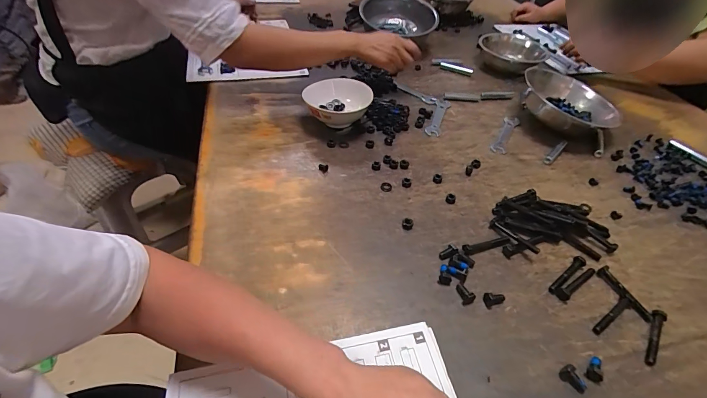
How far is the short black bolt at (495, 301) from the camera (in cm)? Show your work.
Edges: (482, 299), (505, 299)
True span across the view ~ 3.0 cm
Span in the image = 505 - 482 = 23 px
Focal length ~ 340 px
Depth = focal length * true span / span in the image = 340 * 3.0 / 23 = 44.3 cm
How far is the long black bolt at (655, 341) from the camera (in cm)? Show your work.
Edges: (659, 309), (651, 366)
True span across the view ~ 7.1 cm
Span in the image = sqrt((659 - 651)**2 + (366 - 309)**2) = 58 px
Depth = focal length * true span / span in the image = 340 * 7.1 / 58 = 41.6 cm
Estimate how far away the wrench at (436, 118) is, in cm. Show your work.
Edges: (444, 100), (430, 136)
True span across the view ~ 8.5 cm
Span in the image = sqrt((444 - 430)**2 + (136 - 100)**2) = 39 px
Depth = focal length * true span / span in the image = 340 * 8.5 / 39 = 74.1 cm
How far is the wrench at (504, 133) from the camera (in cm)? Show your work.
Edges: (513, 117), (496, 153)
True span across the view ~ 8.5 cm
Span in the image = sqrt((513 - 496)**2 + (153 - 117)**2) = 40 px
Depth = focal length * true span / span in the image = 340 * 8.5 / 40 = 72.2 cm
